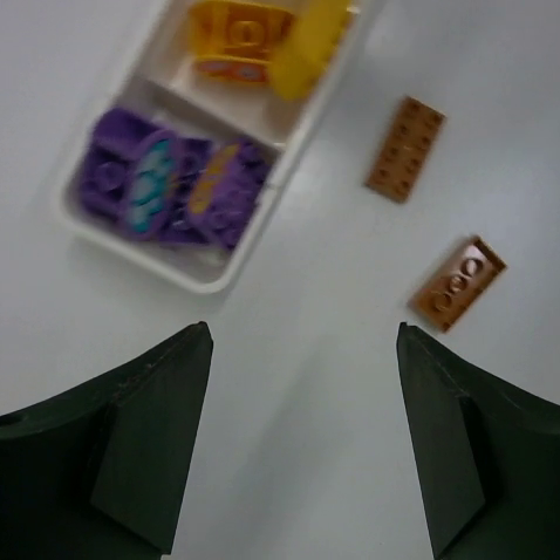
Right now, the yellow lego at pixel column 233, row 35 is 18.8 cm from the gripper tips.
From the hand's current position, the brown lego at pixel column 471, row 270 is to the right.
The brown lego at pixel column 471, row 270 has a depth from the camera of 31.3 cm.
